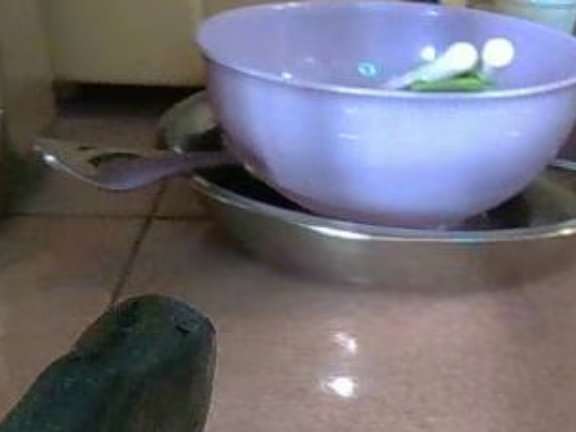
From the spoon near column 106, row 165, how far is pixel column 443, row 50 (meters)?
0.171 meters
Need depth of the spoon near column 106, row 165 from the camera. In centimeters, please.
22.7 centimeters
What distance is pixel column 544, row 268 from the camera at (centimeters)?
25.2 centimeters
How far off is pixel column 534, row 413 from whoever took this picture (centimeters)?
19.6 centimeters
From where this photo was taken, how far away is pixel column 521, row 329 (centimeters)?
23.3 centimeters
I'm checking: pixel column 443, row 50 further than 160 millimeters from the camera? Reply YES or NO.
YES
